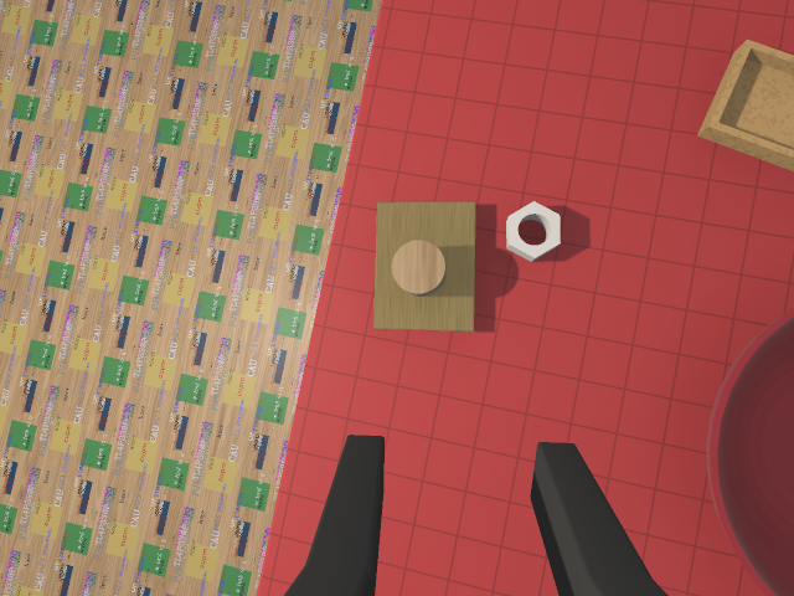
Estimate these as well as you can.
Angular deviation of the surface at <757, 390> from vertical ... 59°
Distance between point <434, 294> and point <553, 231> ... 0.07 metres
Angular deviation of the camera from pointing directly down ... 8°
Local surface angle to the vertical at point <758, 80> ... 90°
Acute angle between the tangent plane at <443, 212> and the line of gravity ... 90°
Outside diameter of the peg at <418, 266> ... 0.03 metres
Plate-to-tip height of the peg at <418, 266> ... 0.02 metres
